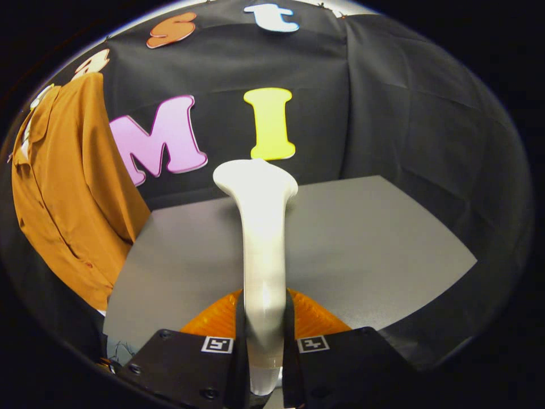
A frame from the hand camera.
Of the two, the small square black-and-white tag near (216, 345) and pixel (397, 210), which is closest to the camera?
Checking the small square black-and-white tag near (216, 345) against pixel (397, 210), the one with less depth is the small square black-and-white tag near (216, 345).

Quick one: depth of pixel (422, 216) in inches?
Pixel (422, 216) lies at roughly 9.0 in from the camera.

Let me know the depth of pixel (315, 279). Report lengths in inches.
Pixel (315, 279) is at a depth of 6.9 in.

From the camera's viewpoint, is pixel (344, 153) closer in than pixel (187, 183)?
no

What's the length of the vector from pixel (301, 266) to the small square black-and-white tag near (216, 345) in inches?
The segment joining pixel (301, 266) and the small square black-and-white tag near (216, 345) has a length of 5.9 in.

Compute the depth of pixel (312, 137) in camera coordinates. Report lengths in inches.
Seen from the camera, pixel (312, 137) lies at a depth of 25.7 in.

What's the range from the camera to pixel (301, 266) in inches?
Measured from the camera, pixel (301, 266) is 7.6 in away.

